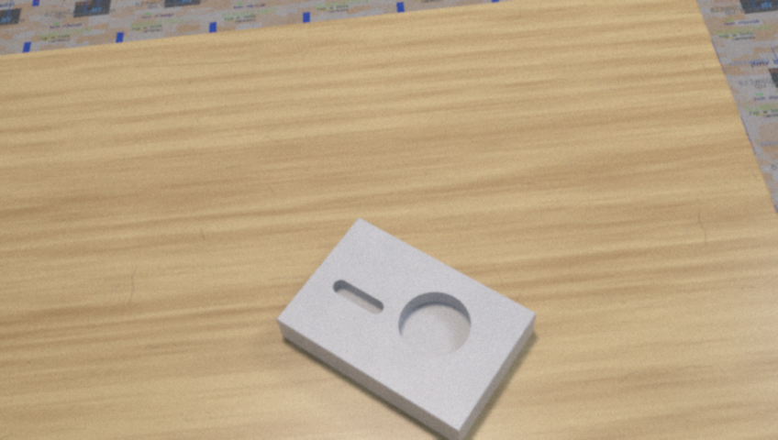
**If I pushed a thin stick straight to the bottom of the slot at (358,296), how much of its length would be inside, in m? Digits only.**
0.008

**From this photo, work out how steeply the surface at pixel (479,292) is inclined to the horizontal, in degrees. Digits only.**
0

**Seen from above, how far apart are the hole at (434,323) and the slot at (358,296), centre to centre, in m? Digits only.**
0.044

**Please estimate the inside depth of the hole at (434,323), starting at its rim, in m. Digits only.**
0.011

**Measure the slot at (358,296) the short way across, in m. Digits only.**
0.008

